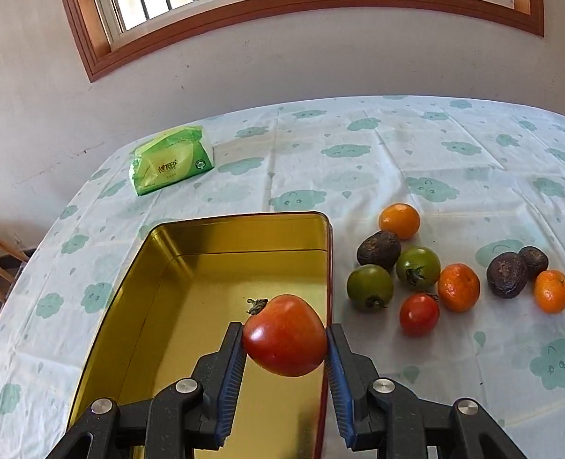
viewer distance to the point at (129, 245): 34 cm
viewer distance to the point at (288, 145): 45 cm
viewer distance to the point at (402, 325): 19 cm
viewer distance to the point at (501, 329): 17 cm
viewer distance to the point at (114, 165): 59 cm
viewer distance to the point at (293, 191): 35 cm
